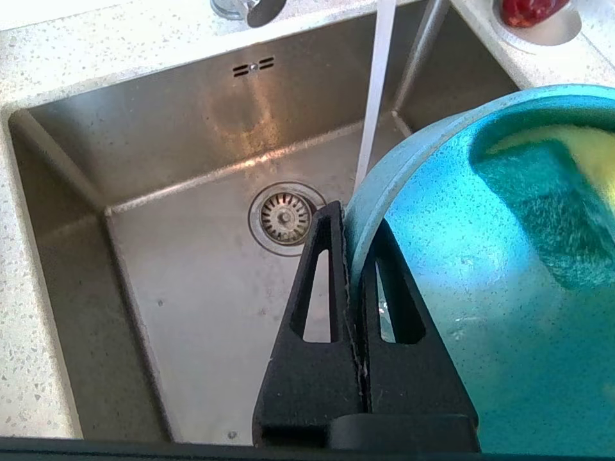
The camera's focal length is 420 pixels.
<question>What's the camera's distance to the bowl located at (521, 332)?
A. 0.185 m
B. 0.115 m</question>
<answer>A</answer>
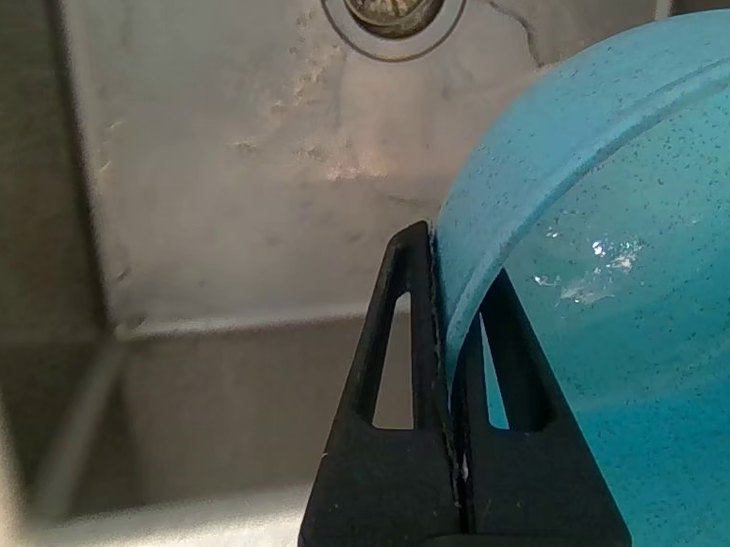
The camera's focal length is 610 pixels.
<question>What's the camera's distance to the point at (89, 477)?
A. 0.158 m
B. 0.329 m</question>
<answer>B</answer>
